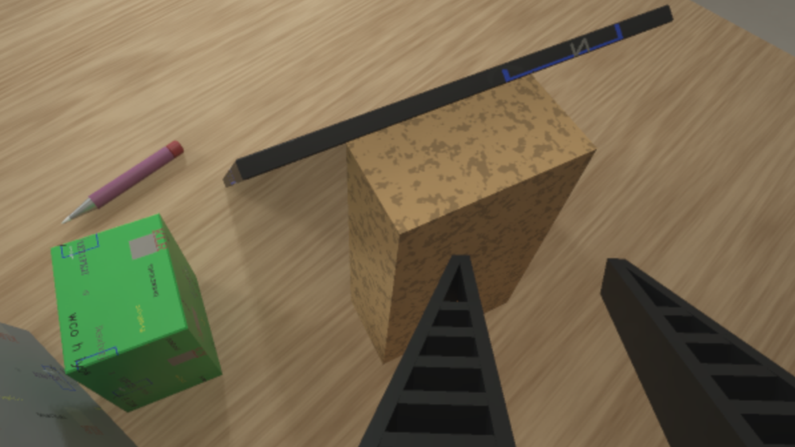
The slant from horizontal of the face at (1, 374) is 80 deg.
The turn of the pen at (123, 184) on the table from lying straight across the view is 47 deg.
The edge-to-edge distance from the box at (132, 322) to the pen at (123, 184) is 6.8 cm.
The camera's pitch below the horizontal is 60 deg.
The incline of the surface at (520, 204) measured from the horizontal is 90 deg.
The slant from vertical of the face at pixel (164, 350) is 0 deg.
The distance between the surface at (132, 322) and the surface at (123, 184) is 14.9 cm.
